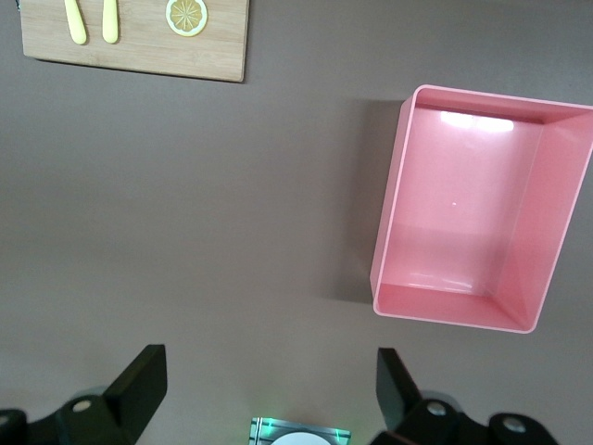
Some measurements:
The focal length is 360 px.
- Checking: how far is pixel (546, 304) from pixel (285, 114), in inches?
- 21.6 inches.
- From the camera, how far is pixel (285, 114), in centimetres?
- 55.8 centimetres.
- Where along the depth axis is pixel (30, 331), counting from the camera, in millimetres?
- 670 millimetres.
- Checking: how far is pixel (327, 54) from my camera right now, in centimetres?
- 53.4 centimetres.
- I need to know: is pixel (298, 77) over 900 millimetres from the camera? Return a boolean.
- False
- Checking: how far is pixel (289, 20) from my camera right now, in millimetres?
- 525 millimetres.
